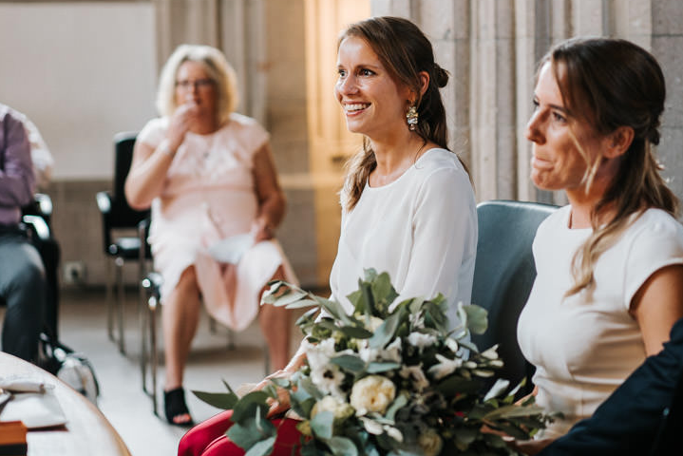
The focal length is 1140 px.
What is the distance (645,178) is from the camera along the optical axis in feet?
6.12

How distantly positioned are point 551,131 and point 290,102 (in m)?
5.27

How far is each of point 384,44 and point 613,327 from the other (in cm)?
94

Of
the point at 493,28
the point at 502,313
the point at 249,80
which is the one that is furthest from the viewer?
the point at 249,80

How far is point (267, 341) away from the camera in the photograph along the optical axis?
4.73 m

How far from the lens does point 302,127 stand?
279 inches

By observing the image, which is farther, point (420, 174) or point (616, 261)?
point (420, 174)

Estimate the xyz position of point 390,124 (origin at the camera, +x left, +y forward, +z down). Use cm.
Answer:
(-11, 251, -23)

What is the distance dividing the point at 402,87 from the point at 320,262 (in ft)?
15.6

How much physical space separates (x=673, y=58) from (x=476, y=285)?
115cm

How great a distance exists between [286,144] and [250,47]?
644mm

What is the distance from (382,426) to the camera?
5.09ft

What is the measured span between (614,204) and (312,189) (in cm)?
521

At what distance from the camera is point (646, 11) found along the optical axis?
318 centimetres

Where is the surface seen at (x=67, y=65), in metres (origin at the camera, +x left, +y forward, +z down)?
(1.70, 7.09, -1.01)

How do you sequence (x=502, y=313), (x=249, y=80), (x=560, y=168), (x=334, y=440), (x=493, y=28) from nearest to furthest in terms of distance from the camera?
(x=334, y=440) < (x=560, y=168) < (x=502, y=313) < (x=493, y=28) < (x=249, y=80)

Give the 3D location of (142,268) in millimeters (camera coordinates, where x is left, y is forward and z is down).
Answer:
(923, 5312, 188)

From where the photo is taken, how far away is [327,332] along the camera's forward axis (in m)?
1.74

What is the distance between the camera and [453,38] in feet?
11.3

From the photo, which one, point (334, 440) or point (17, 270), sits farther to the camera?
point (17, 270)

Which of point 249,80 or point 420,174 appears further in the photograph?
point 249,80

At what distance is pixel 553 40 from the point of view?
3375 mm

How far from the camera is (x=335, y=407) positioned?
1.59 metres
